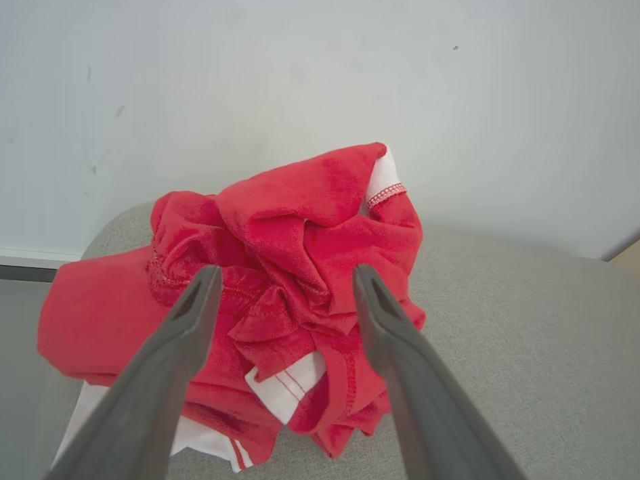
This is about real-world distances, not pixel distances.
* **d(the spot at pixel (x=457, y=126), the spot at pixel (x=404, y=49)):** 13.4 cm.
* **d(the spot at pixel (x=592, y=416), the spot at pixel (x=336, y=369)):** 28.7 cm.
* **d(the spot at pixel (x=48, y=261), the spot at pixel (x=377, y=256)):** 58.0 cm.
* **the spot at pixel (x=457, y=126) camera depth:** 46.1 cm.
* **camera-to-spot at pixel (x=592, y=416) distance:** 27.0 cm.
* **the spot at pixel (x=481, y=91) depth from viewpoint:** 43.1 cm.
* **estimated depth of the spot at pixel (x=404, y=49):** 38.2 cm.
